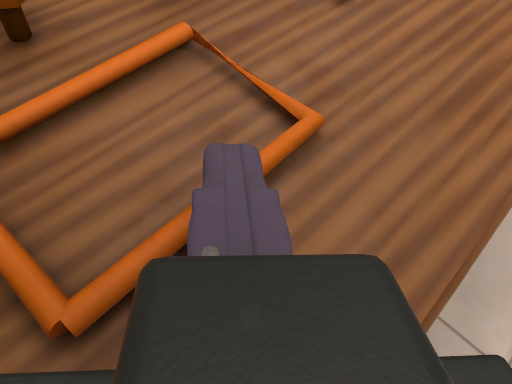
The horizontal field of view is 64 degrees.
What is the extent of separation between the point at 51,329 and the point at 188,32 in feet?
0.701

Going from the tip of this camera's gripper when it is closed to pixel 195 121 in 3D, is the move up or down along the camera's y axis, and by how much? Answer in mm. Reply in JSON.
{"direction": "up", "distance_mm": 33}

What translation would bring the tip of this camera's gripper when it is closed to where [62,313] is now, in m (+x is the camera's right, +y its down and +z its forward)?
(-0.074, 0.065, 0.010)

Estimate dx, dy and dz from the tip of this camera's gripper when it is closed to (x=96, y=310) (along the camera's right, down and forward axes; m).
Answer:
(-0.061, 0.065, 0.015)

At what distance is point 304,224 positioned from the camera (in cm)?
23.2

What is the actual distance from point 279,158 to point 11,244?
0.146 m

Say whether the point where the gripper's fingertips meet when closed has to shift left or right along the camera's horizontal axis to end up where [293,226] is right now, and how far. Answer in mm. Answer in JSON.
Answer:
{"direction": "right", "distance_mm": 31}

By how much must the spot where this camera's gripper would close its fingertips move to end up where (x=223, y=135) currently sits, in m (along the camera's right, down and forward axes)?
(-0.011, -0.024, 0.093)

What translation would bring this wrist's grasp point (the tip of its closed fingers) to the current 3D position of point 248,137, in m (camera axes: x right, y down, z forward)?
(0.005, -0.023, 0.094)

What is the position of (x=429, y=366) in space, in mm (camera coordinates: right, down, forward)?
(16, 16, 38)

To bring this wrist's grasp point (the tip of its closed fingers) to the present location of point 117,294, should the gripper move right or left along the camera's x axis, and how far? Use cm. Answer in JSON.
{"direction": "left", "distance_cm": 5.4}

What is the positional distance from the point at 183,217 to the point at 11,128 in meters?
0.117

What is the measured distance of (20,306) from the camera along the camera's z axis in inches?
7.60

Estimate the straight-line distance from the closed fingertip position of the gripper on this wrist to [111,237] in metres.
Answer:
0.090

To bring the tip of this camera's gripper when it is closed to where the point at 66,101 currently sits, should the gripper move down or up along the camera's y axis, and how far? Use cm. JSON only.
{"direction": "up", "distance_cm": 4.3}

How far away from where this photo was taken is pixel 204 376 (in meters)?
0.036

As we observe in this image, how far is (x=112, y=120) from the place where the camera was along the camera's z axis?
25.9cm

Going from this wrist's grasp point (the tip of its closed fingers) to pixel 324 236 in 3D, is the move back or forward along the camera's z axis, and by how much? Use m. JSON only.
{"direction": "forward", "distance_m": 0.061}

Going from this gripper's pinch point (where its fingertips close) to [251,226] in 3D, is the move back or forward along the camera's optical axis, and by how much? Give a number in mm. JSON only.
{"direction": "back", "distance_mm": 56}

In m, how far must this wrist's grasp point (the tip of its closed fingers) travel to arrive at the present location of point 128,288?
0.080
